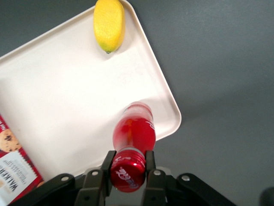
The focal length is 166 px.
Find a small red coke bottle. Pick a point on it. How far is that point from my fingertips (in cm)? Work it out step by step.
Where the fingertips would meet: pixel (128, 160), depth ≈ 15.5 cm
Small red coke bottle: pixel (133, 133), depth ≈ 17.2 cm
Ahead = object depth - fingertip depth = 17.2 - 15.5 = 1.7 cm
Right of the fingertips ≈ 0.4 cm
Down from the fingertips ≈ -2.2 cm
Distance = sqrt(ahead^2 + right^2 + down^2) = sqrt(1.7^2 + 0.4^2 + (-2.2)^2) = 2.8 cm
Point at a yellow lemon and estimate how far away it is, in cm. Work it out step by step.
Location: (109, 24)
Edge pixels: (93, 26), (125, 26)
Span in the image = 125 - 93 = 32 px
True span ≈ 4.9 cm
Depth = focal length * true span / span in the image = 166 * 4.9 / 32 = 25.4 cm
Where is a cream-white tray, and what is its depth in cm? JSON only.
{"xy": [64, 98], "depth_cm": 31.9}
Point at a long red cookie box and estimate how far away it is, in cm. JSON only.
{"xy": [15, 165], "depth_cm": 30.9}
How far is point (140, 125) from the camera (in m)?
0.186
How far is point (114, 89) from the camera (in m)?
0.316
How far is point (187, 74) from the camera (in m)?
0.312
